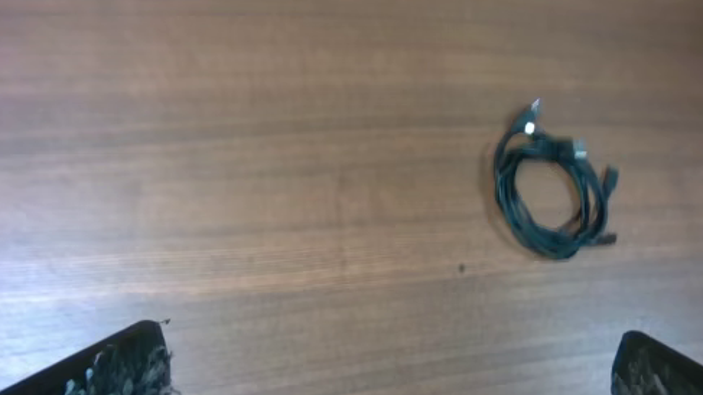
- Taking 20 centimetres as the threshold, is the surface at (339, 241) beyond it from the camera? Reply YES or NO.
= YES
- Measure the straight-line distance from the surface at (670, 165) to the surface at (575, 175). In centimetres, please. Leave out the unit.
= 13.1
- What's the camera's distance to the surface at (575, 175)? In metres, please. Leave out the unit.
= 0.463
